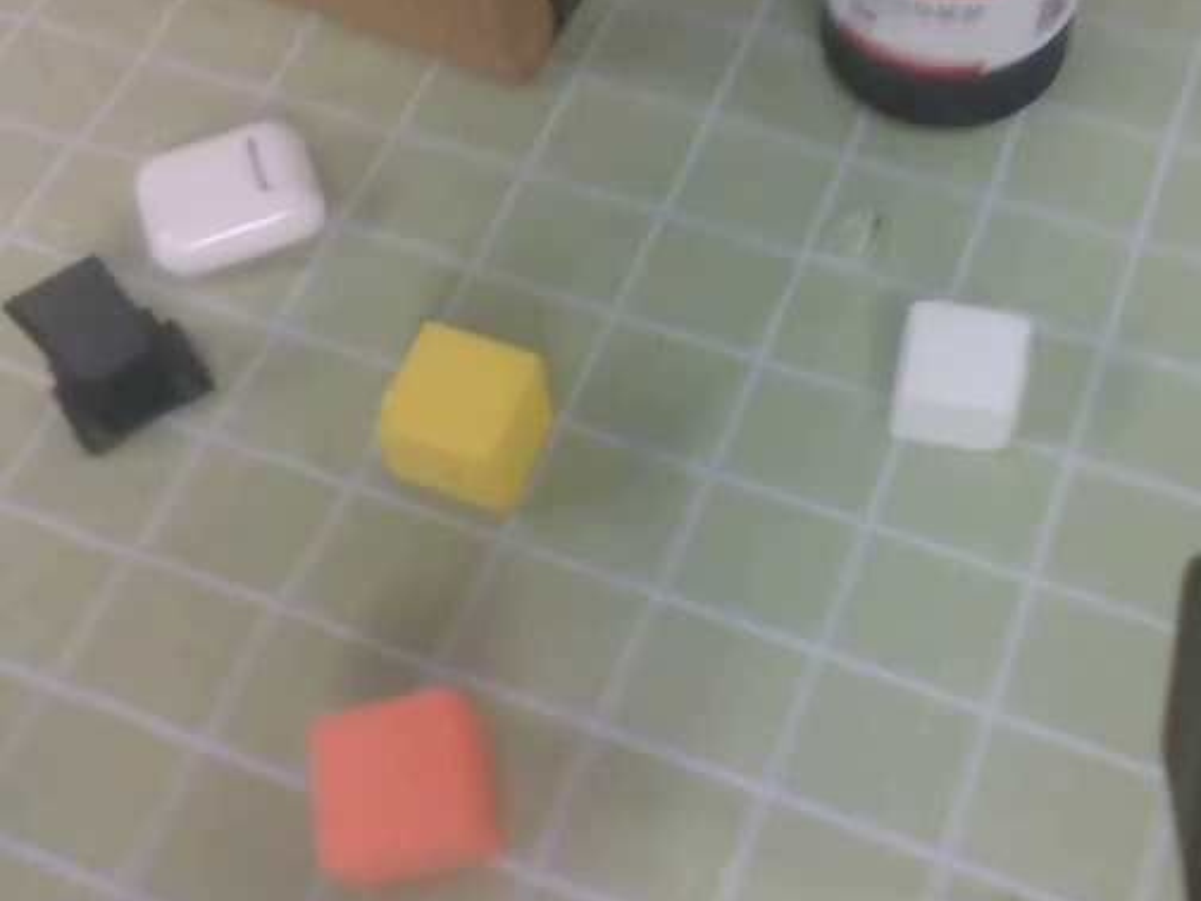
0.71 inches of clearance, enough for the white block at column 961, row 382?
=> No.
